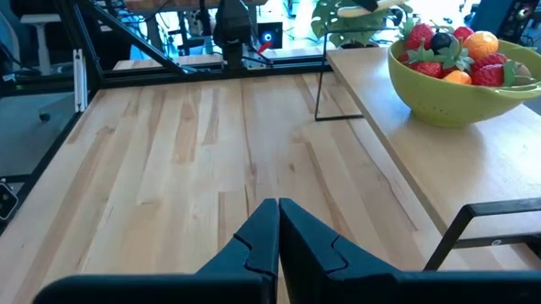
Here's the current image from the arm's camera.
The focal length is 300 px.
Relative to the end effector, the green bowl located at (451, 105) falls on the right.
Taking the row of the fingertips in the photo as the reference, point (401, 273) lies below it.
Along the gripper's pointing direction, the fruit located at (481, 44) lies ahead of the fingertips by 22 cm.
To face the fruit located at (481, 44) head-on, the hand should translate 21 cm right and 6 cm up.
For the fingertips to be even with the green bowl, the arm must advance 19 cm.
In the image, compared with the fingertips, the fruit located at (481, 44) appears higher.
